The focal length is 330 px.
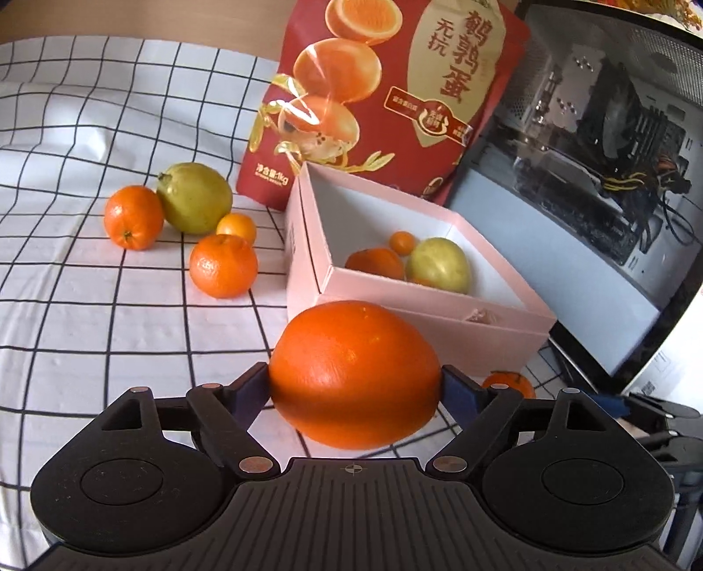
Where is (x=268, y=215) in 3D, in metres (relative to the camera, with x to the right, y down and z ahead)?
(-0.090, -0.080, 0.338)

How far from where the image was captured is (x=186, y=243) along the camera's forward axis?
0.798 ft

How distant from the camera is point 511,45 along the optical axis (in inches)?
11.39

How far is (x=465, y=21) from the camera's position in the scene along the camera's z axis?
0.852ft

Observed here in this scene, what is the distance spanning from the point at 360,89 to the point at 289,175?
0.12 meters

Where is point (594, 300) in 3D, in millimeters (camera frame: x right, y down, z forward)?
(244, 10, 268)

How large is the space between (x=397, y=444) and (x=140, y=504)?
14.9cm

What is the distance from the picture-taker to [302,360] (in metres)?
0.12

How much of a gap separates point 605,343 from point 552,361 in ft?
0.24

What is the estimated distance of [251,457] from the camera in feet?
0.20

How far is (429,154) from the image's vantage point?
0.34m

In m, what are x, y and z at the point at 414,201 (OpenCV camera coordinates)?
(0.069, -0.100, 0.357)

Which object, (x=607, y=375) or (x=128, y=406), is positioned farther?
(x=607, y=375)

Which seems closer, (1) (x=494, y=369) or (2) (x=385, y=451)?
(2) (x=385, y=451)

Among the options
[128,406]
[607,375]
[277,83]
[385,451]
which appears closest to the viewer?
[128,406]

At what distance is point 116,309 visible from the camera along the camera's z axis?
0.16m

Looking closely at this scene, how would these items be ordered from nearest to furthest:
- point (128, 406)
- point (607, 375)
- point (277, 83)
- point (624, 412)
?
point (128, 406) → point (624, 412) → point (607, 375) → point (277, 83)

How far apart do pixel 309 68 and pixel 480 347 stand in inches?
11.86

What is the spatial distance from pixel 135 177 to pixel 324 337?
28.4 centimetres

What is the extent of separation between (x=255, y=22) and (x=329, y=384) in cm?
39.4

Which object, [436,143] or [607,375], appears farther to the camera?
[436,143]

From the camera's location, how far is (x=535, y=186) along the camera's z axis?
0.39 meters

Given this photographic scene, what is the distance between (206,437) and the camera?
0.225ft
